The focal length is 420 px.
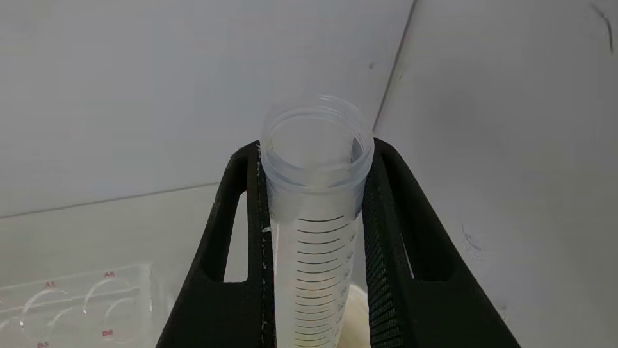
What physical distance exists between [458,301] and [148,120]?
25.5cm

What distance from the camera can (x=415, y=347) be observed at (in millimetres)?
93

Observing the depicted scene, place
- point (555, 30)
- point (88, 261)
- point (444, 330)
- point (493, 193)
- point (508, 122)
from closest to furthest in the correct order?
point (444, 330)
point (555, 30)
point (508, 122)
point (493, 193)
point (88, 261)

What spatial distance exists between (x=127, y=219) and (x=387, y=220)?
29.7 cm

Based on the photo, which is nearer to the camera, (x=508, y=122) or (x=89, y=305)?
(x=508, y=122)

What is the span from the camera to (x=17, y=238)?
337mm

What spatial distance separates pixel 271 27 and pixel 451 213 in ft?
0.544

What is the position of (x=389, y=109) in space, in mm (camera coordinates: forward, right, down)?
(341, 64, -52)

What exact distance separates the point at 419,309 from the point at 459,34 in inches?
7.13

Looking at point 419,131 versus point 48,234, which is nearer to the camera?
point 419,131

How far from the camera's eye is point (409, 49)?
29.0 cm

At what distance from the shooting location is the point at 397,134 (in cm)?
33.8

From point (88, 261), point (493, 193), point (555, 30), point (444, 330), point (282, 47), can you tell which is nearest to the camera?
point (444, 330)

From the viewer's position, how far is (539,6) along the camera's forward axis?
0.590 ft

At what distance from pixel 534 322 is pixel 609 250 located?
68 millimetres

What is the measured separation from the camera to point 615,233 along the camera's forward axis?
0.545ft

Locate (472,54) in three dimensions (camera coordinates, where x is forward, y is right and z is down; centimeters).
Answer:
(22.7, 8.6, -6.3)

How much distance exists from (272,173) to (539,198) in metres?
0.132

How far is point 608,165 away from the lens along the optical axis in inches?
6.44

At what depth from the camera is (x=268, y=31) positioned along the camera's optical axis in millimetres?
260

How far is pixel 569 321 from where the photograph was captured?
0.197 meters

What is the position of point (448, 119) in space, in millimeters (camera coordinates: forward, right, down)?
(262, 85, -33)
